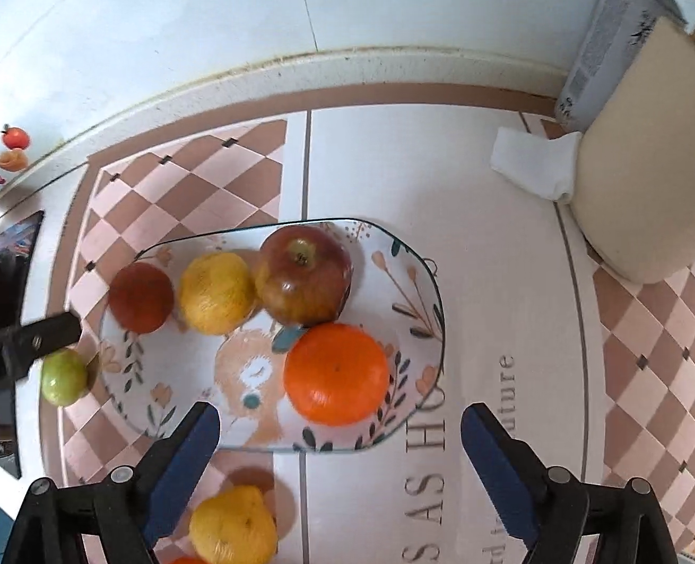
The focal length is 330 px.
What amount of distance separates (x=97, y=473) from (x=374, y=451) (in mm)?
280

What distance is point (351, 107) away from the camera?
0.997 feet

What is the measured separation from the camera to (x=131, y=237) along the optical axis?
286 mm

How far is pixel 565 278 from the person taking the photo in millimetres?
230

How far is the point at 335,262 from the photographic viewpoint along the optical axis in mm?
191

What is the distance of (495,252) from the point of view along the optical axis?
0.796 feet

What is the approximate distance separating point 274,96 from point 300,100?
1.30 inches

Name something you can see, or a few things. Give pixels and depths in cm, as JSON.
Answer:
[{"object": "lemon", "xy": [217, 292], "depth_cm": 19.3}, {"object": "bright orange", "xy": [337, 375], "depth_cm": 17.1}, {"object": "apple", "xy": [303, 274], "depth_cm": 18.4}, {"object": "plate", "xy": [166, 406], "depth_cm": 21.7}]

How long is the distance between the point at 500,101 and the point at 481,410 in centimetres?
33.6

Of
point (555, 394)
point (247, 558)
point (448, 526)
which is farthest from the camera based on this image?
point (555, 394)

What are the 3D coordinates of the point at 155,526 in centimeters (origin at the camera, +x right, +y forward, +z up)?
(-4.8, 5.3, -5.9)

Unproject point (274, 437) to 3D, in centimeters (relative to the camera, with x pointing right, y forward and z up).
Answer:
(-4.9, 19.5, -10.2)

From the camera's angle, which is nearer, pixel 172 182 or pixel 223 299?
pixel 223 299

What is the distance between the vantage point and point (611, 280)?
22.4cm

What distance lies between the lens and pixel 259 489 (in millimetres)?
203

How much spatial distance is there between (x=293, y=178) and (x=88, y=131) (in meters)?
0.325

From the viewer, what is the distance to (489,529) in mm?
176

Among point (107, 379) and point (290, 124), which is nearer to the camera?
point (107, 379)
